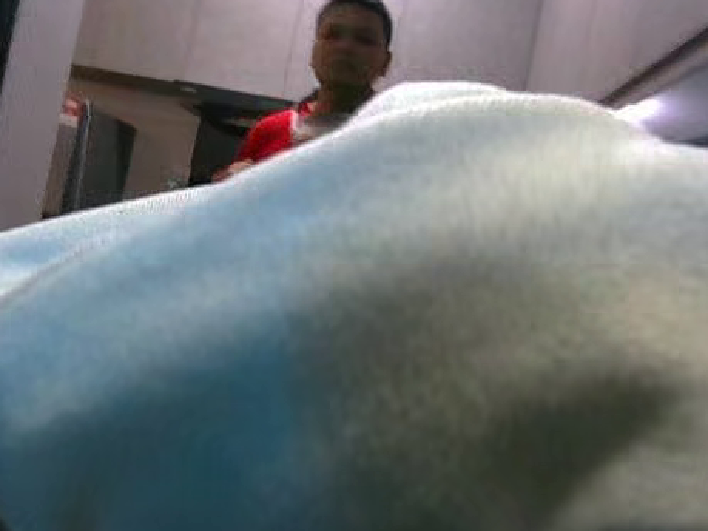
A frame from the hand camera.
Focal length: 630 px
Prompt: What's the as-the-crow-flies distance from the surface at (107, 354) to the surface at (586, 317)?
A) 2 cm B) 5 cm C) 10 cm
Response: B

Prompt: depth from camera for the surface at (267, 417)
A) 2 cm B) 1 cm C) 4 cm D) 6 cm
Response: D

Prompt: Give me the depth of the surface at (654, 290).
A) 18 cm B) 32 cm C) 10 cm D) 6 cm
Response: D

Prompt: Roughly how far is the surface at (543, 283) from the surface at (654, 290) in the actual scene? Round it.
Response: 1 cm

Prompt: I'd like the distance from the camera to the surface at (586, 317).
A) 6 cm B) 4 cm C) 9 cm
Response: A

